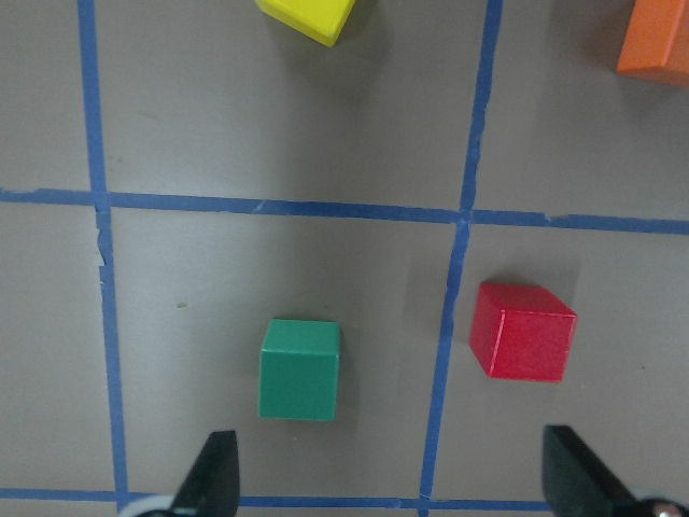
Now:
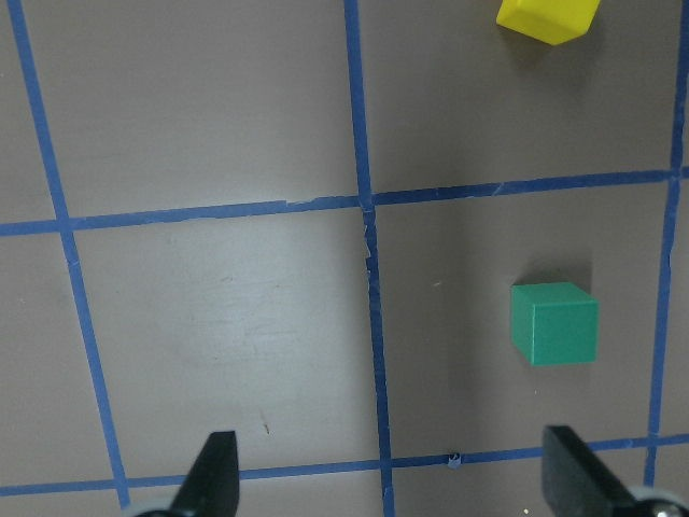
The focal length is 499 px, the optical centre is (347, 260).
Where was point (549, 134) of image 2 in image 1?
[320, 151]
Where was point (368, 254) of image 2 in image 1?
[101, 262]
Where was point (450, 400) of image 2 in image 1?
[198, 436]
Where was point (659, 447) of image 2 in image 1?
[431, 511]
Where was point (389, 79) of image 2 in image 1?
[128, 56]
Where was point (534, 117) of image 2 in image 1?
[303, 129]
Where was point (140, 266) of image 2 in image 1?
out of view
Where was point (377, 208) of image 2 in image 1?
[113, 210]
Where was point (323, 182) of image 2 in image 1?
[46, 170]
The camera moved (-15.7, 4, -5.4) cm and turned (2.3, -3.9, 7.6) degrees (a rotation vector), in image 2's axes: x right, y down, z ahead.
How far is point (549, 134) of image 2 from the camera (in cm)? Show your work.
Same point in image 1: (320, 151)
Lens distortion: small
Corrected for the turn = (320, 151) rotated by (-2.3, 3.9, -7.6) degrees = (341, 174)
Shift in x = 341 − 549 = -208 px
Pixels from centre = 341 − 347 = -6 px
Depth = (focal length × move right − pixels from centre × move ahead) ÷ shift = (499 × (-15.7) − (-6) × (-5.4)) ÷ (-208) = (-7834.3 − 32.4) ÷ (-208) = -7866.7 ÷ (-208) = 37.8 cm
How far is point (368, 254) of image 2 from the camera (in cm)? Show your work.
Same point in image 1: (101, 262)
Lens distortion: small
Corrected for the turn = (101, 262) rotated by (-2.3, 3.9, -7.6) degrees = (145, 311)
Shift in x = 145 − 368 = -223 px
Pixels from centre = 145 − 347 = -202 px
Depth = (focal length × move right − pixels from centre × move ahead) ÷ shift = (499 × (-15.7) − (-202) × (-5.4)) ÷ (-223) = (-7834.3 − 1090.8) ÷ (-223) = -8925.1 ÷ (-223) = 40.0 cm
